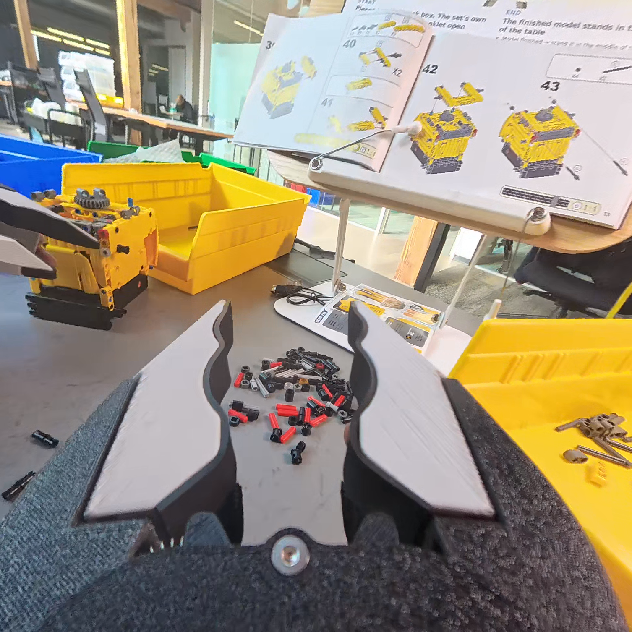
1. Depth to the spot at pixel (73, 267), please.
28.5 centimeters
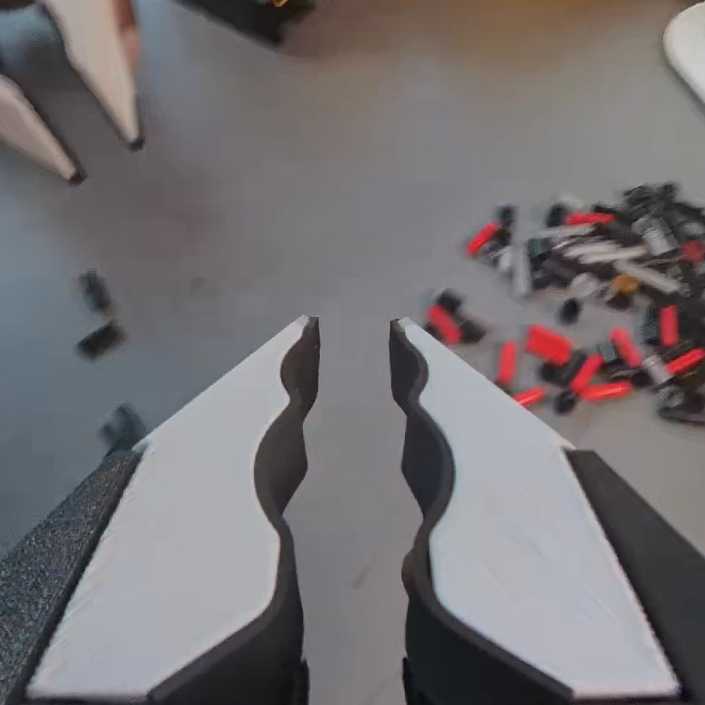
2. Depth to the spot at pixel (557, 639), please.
6.6 centimeters
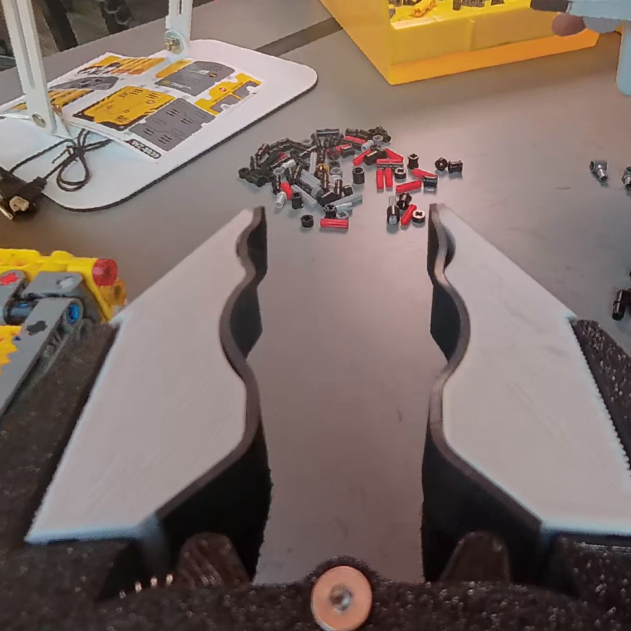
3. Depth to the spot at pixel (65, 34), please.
178.9 centimeters
